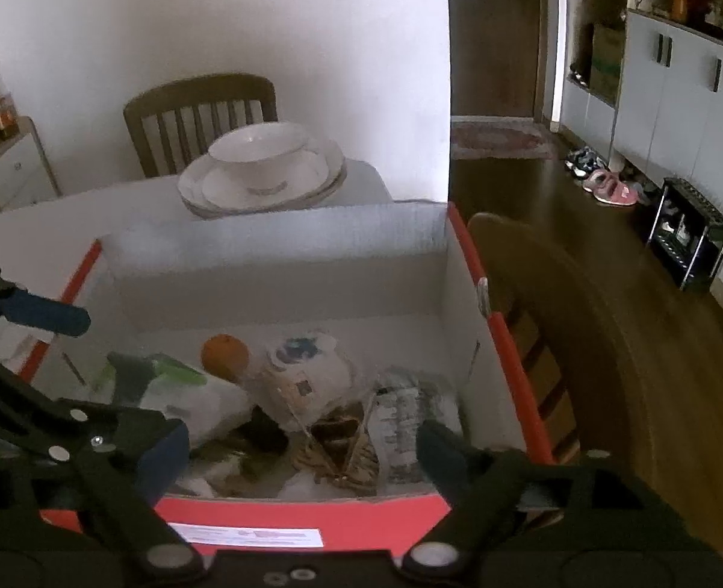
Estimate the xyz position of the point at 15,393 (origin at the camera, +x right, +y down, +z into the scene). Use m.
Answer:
(-0.113, 0.032, 0.113)

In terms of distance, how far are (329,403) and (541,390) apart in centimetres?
24.5

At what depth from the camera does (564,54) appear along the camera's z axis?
7.743ft

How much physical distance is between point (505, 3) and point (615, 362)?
2849 mm

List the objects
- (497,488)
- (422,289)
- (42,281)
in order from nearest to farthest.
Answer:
1. (497,488)
2. (422,289)
3. (42,281)

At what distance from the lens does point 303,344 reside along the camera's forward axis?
29.1 cm

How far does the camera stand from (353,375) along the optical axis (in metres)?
0.274

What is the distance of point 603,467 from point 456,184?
7.190ft

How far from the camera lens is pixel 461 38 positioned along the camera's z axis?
2.441 meters

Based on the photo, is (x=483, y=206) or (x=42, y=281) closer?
(x=42, y=281)

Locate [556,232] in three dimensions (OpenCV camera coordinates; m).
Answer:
(0.860, -0.273, 1.833)

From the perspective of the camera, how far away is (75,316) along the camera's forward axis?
0.224 m

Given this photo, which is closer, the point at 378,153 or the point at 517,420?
the point at 517,420

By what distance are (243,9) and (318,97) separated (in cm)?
33.0

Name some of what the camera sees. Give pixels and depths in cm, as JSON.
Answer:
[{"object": "door", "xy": [494, 31], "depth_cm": 242.2}]

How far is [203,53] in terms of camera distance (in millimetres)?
1054

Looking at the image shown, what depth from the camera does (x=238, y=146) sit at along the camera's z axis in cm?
49.6

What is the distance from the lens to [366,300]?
14.42 inches
